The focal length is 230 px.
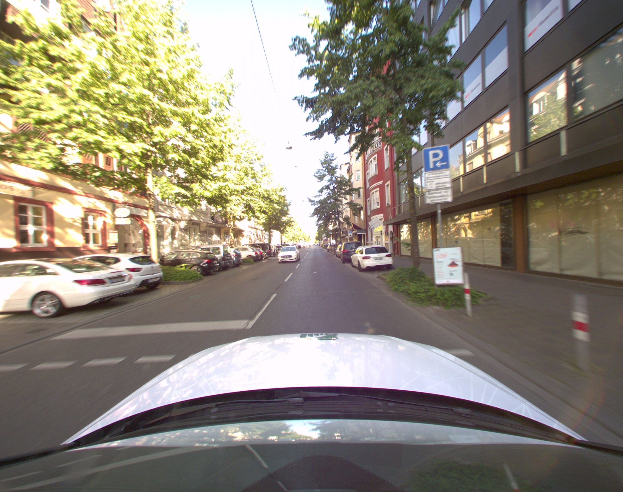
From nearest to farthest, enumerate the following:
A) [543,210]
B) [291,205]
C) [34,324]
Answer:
1. [34,324]
2. [543,210]
3. [291,205]

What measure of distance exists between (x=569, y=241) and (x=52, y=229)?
2041 cm

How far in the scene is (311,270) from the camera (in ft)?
45.5

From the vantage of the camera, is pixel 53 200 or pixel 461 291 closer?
pixel 461 291

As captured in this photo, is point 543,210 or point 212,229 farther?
point 212,229

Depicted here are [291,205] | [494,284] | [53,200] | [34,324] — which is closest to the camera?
[34,324]

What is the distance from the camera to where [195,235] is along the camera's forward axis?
24.8 m

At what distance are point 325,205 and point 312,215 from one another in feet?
7.08

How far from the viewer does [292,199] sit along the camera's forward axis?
4078 cm

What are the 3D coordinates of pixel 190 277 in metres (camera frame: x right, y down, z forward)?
(-5.87, 1.53, 10.90)

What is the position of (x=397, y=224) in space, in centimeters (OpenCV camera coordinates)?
(726, -175, 2082)

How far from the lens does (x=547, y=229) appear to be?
745 centimetres

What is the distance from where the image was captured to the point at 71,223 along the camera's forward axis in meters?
12.0

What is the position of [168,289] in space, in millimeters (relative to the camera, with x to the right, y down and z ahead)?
(-5896, 1764, 9352)

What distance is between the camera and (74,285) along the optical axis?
5.75 metres

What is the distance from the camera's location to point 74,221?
1215cm

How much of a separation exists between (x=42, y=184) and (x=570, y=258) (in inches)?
813

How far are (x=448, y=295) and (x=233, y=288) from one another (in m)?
7.28

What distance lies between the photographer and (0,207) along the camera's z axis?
927 centimetres

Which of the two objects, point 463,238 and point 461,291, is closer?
point 461,291

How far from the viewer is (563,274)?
6.98m

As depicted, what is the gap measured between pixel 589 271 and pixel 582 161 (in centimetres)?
319

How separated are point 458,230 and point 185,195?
13519mm
